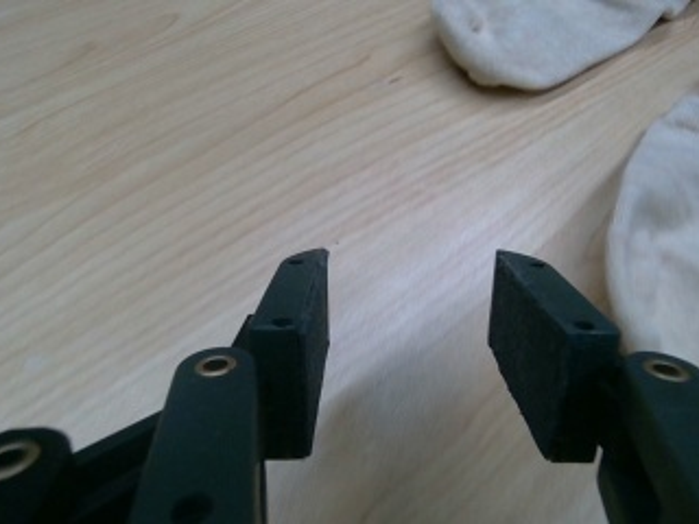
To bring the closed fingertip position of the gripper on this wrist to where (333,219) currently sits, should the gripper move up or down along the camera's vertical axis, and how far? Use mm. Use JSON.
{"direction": "up", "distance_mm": 22}

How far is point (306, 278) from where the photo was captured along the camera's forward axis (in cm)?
9.0

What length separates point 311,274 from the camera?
9.2 centimetres

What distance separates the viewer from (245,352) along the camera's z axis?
7.3 cm

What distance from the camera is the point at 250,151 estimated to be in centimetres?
17.8

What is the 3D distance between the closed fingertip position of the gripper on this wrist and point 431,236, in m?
0.043

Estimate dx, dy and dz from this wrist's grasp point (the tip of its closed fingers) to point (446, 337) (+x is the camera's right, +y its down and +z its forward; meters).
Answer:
(0.014, 0.013, 0.017)

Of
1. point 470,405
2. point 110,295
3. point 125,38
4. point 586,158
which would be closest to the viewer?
point 470,405

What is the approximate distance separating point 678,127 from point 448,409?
0.439 ft

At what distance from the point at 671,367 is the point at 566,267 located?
0.079 metres

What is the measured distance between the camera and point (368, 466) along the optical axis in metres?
0.113

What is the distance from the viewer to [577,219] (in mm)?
152

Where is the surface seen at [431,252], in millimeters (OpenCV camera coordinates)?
(26, -3, 147)

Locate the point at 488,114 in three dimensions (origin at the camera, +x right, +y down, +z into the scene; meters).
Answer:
(0.054, -0.058, 0.183)

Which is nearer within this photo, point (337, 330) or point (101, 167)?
point (337, 330)

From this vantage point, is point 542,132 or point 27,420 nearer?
point 27,420

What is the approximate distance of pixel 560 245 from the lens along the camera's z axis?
0.146m

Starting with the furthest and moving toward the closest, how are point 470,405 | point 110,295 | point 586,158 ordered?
point 586,158 > point 110,295 > point 470,405

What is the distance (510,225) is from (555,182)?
0.027 m

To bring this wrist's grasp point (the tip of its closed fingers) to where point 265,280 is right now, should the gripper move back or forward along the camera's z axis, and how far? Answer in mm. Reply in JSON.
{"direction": "forward", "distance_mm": 32}

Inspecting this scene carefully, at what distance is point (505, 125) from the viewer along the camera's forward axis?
0.179 meters

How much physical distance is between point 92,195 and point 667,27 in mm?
256

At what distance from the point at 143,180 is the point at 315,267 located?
0.349ft

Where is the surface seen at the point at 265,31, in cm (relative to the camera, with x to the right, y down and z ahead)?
(-4.0, -11.0, 22.6)

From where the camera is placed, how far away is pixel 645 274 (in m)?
0.135

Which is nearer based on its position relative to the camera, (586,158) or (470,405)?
(470,405)
